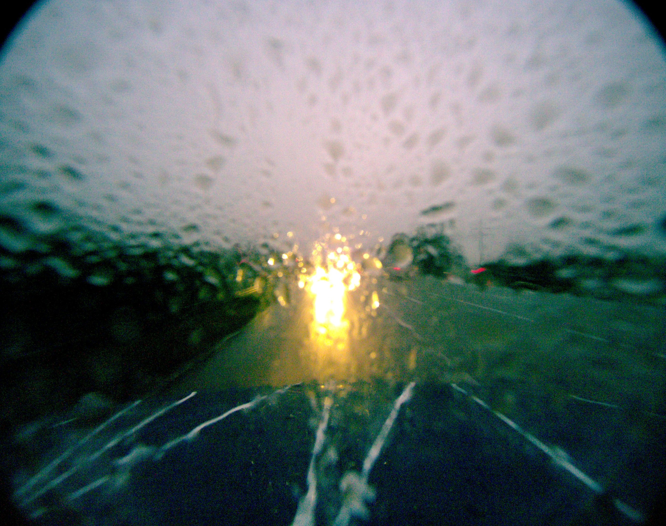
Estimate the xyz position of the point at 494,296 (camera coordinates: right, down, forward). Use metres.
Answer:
(7.45, 1.45, 10.87)

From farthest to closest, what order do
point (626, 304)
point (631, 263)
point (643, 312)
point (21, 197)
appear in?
point (631, 263)
point (21, 197)
point (626, 304)
point (643, 312)

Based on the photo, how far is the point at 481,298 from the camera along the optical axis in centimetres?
1048

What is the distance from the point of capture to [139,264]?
8604 mm

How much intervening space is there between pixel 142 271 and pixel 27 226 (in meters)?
6.47

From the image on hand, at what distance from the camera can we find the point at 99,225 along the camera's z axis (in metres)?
13.0

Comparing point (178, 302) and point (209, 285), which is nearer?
point (178, 302)

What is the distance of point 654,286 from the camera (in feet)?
73.2

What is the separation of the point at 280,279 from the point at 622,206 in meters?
25.4

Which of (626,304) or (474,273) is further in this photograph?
(474,273)

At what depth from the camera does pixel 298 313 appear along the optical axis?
26.3ft

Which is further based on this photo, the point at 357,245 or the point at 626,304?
the point at 357,245

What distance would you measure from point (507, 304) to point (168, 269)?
14311mm

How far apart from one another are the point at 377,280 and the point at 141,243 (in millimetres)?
17661

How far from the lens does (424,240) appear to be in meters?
59.7

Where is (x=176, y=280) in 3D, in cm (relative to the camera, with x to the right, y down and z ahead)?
(-709, 67, 1054)

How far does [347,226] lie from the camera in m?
37.3

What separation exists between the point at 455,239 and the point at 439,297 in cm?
5961

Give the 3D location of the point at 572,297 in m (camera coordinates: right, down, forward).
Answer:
(9.90, 1.31, 9.73)

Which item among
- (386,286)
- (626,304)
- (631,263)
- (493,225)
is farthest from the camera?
(631,263)

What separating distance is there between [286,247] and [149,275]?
2964cm

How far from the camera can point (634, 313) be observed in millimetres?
7078

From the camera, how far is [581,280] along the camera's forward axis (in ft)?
72.2
